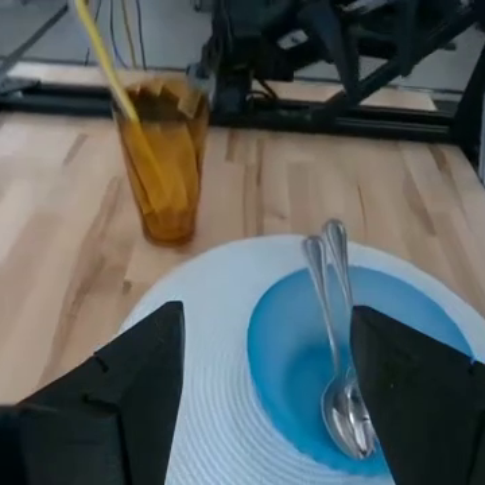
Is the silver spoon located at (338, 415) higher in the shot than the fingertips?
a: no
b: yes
a
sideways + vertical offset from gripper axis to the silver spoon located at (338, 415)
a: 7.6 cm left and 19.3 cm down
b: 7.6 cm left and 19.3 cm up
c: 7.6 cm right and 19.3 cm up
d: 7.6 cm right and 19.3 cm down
d
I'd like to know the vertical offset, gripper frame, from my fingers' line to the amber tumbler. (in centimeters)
1.1 cm up
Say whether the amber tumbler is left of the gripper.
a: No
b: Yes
b
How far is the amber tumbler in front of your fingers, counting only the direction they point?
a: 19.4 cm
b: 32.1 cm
b
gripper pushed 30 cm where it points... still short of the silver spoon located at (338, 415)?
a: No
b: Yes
a
